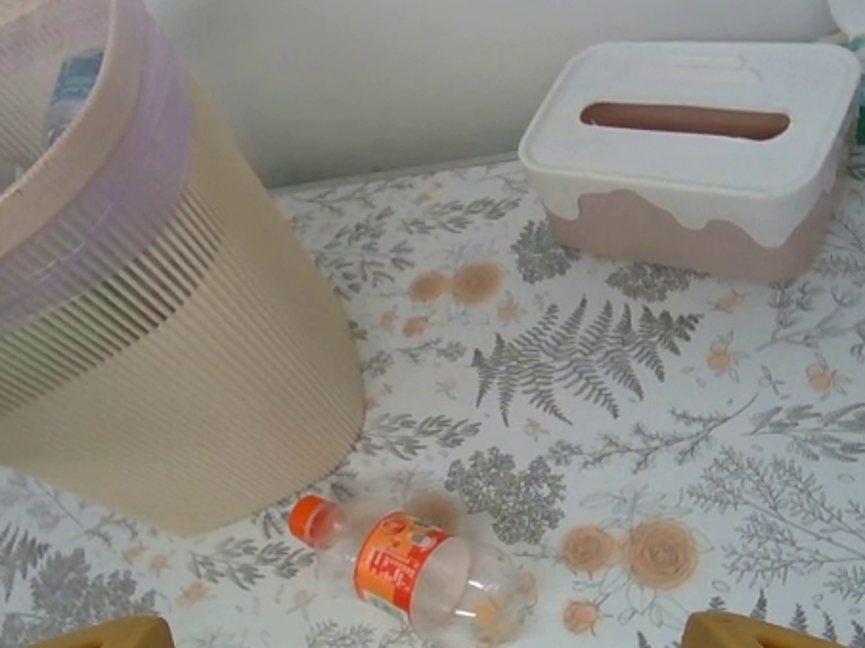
(1) In terms of the image's left and right, which way does the white tissue box @ (691,155) go to reach the orange-capped bottle?
Solution: left
(2) Taking the white tissue box @ (691,155) as the fixed target, in which direction, right or left, must the bin @ (125,331) travel within the frame?
Solution: right
(3) Is the orange-capped bottle wider than a width of 30 millimeters? Write 1 for yes and 0 for no.
Solution: 1
(4) Is the width of the white tissue box @ (691,155) shorter than 300 millimeters? Write 1 for yes and 0 for no.
Solution: 1
(5) From the white tissue box @ (691,155), which vertical direction in the image leads to the bin @ (125,331)? Say up or down.
Solution: down
(6) To put the white tissue box @ (691,155) at the orange-capped bottle, which way in the frame must it move? Answer with up or down.
Solution: down
